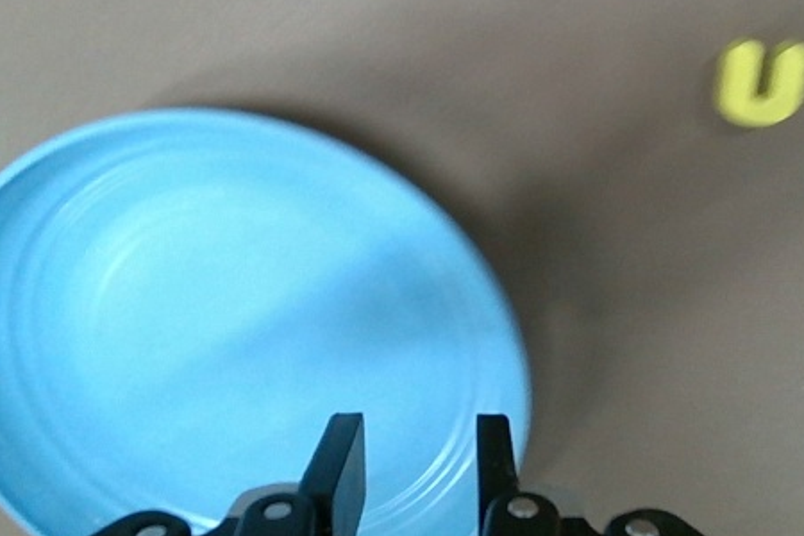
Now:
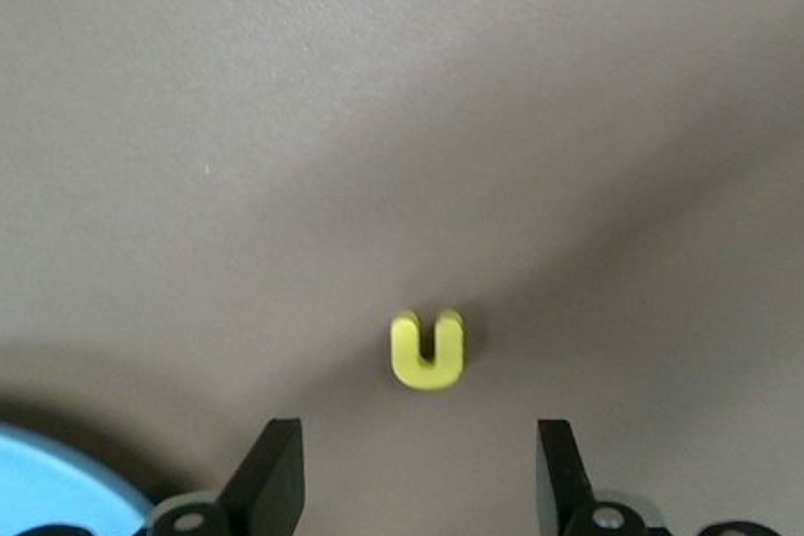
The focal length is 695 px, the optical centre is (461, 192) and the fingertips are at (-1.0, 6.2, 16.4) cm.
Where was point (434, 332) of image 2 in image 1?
[771, 64]
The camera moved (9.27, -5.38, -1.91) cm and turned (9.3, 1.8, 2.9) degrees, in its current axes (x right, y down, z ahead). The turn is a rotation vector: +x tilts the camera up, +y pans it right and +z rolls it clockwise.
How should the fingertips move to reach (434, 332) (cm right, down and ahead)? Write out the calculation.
Same point in image 1: (771, 64)
Lens distortion: small
With the camera's turn undone = (771, 64) rotated by (-9.3, -1.8, -2.9) degrees = (736, 165)
Disparity in x = 736 - 434 = 302 px
Pixels from centre = 736 - 461 = 275 px
Depth = (focal length * move right - pixels from centre * move ahead) / disparity = (695 * 9.27 - 275 * (-1.91)) / 302 = (6442.65 - (-525.25)) / 302 = 6967.9 / 302 = 23.1 cm
Right of the camera = (x - centre x) * depth / focal length = (434 - 461) * 23.1 / 695 = -0.9 cm
Down from the camera = (y - centre y) * depth / focal length = (332 - 192) * 23.1 / 695 = 4.7 cm
From the fingertips = (right, down, depth) - fingertips = (-0.9, 4.7, 23.1) - (-1.0, 6.2, 16.4) = (0.1, -1.5, 6.7) cm
Is that point where the fingertips would close? no
